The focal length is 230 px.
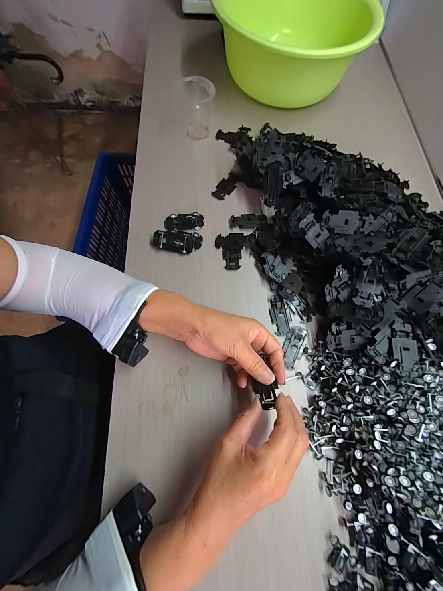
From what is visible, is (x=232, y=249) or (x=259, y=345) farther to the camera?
(x=232, y=249)

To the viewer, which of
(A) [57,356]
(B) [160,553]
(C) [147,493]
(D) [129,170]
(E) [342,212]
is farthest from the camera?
(D) [129,170]

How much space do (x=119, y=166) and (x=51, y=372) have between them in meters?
0.898

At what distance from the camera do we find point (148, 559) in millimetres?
196

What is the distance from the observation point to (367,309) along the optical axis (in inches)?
11.36

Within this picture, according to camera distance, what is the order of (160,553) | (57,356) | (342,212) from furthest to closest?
(57,356) → (342,212) → (160,553)

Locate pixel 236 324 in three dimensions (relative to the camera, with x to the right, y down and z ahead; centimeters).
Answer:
(1.8, 3.7, 27.2)

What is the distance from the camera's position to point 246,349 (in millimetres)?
258

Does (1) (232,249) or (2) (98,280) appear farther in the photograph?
(1) (232,249)

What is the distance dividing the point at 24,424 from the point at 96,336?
0.427ft

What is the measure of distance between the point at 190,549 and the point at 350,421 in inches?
8.63

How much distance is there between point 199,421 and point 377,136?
2.460 feet

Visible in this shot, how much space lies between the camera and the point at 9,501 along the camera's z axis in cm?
24.8

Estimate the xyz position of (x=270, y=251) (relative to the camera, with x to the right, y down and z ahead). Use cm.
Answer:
(8.0, -6.8, 36.4)

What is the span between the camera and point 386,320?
0.915 ft

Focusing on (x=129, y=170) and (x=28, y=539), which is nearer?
(x=28, y=539)

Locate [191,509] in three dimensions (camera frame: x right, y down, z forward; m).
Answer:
(-0.028, 0.205, 0.206)

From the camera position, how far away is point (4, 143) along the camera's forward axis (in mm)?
1446

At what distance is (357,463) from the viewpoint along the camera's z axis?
265 millimetres

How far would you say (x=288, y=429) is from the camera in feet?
0.675

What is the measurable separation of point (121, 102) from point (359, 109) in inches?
65.35

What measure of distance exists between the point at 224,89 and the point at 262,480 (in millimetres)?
714

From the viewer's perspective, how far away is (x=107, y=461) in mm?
278
